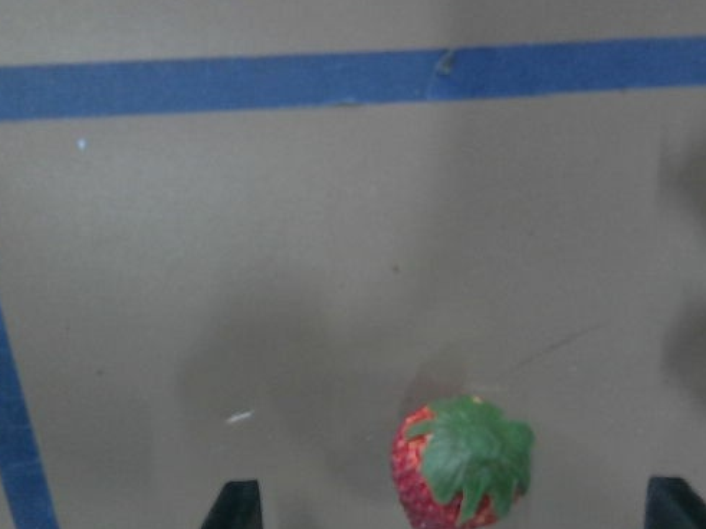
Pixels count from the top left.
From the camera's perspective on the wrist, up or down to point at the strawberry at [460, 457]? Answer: up
